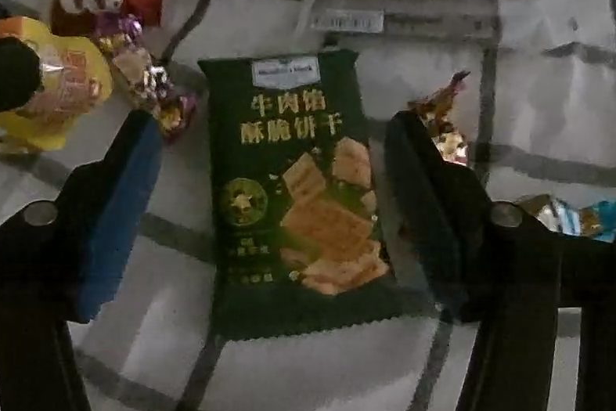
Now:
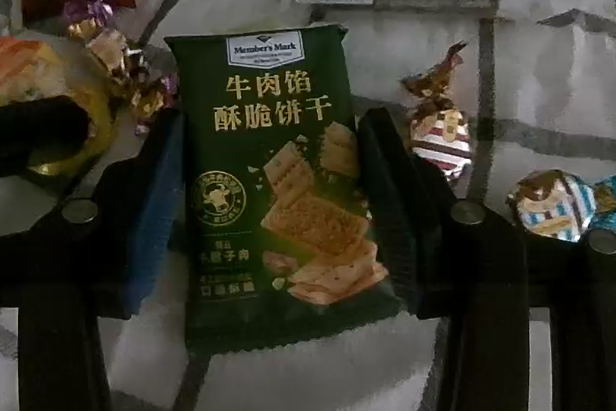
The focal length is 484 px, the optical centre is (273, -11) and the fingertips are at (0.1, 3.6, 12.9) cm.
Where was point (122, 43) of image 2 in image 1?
[147, 60]
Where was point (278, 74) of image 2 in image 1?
[297, 93]
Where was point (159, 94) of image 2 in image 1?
[177, 109]
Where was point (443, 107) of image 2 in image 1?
[445, 130]
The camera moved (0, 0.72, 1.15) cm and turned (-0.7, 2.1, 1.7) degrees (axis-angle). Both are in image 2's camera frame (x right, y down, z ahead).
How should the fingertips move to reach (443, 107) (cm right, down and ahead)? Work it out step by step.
In image 1: (445, 130)
Lens distortion: too large to triangulate
Depth by eye ≈ 12.7 cm
Right of the camera ≈ 4.8 cm
Down from the camera ≈ 3.3 cm
Offset = (right, down, depth) − fingertips = (4.8, 3.3, 12.7) − (0.1, 3.6, 12.9) = (4.7, -0.3, -0.2) cm
Would the fingertips close on that exact spot? maybe
